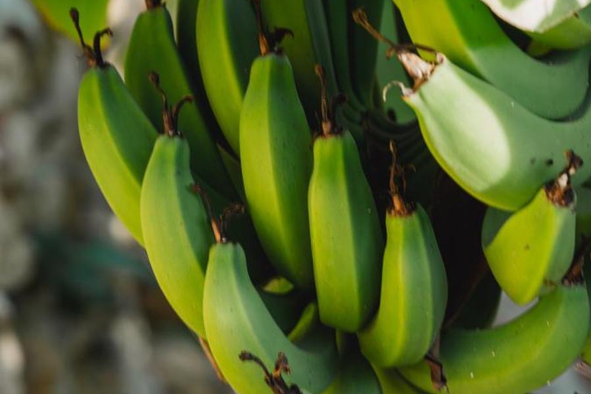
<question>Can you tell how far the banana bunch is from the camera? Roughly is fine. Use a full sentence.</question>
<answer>In camera coordinates, the banana bunch has a depth of 1082 mm.</answer>
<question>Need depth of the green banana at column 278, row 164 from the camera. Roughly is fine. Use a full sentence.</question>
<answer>From where the picture was taken, the green banana at column 278, row 164 is about 1004 mm away.</answer>
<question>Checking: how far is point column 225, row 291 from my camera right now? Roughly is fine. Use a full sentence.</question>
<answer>From the lens, point column 225, row 291 is about 961 mm away.</answer>
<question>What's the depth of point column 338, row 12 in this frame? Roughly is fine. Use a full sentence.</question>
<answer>The estimated depth of point column 338, row 12 from the camera is 1129 mm.</answer>
